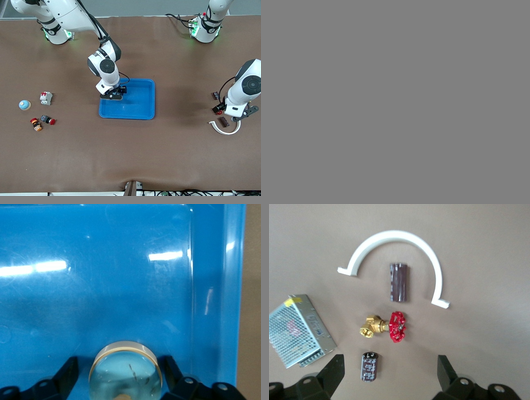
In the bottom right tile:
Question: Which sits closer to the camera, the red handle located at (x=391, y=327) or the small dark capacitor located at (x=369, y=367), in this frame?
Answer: red handle

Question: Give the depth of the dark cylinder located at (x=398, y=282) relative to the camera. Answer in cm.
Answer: 25.5

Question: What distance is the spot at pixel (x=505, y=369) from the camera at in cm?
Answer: 26.2

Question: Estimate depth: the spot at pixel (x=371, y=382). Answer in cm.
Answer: 32.2

